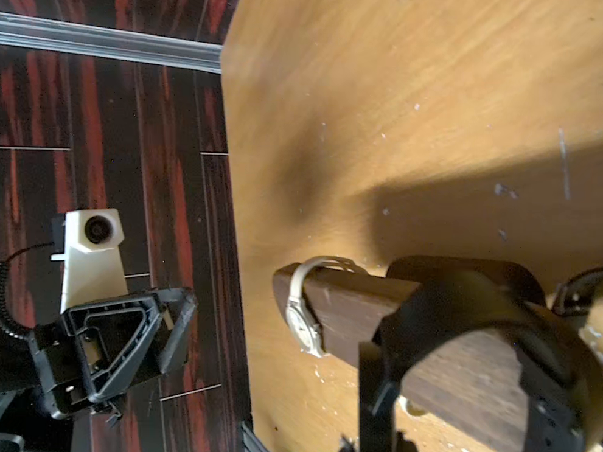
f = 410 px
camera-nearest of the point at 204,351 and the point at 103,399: The point at 103,399
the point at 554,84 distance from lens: 178 mm
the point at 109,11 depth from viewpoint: 782 mm
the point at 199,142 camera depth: 904 mm
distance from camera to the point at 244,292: 787 mm
